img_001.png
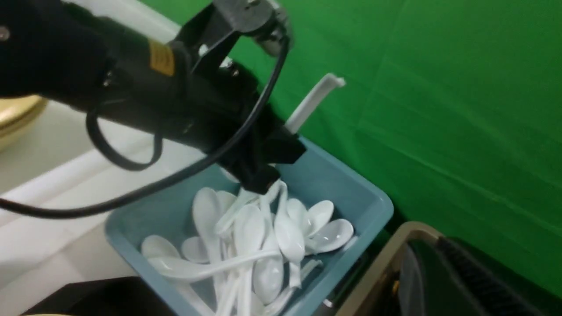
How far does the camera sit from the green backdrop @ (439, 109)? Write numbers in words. Forty-three centimetres.
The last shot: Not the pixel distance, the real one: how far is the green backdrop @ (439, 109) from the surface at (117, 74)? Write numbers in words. Thirty-three centimetres.
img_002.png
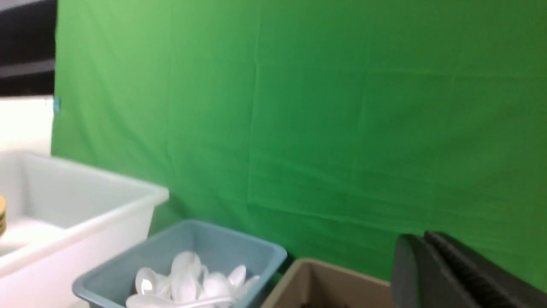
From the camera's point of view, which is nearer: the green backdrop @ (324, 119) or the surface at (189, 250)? The green backdrop @ (324, 119).
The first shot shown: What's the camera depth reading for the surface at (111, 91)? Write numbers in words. Twenty-three centimetres.
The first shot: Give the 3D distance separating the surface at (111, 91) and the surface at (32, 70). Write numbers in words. Four centimetres.
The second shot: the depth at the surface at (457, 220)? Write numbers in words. Sixty centimetres.
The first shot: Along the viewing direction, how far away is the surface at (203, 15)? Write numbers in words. Twenty-nine centimetres.
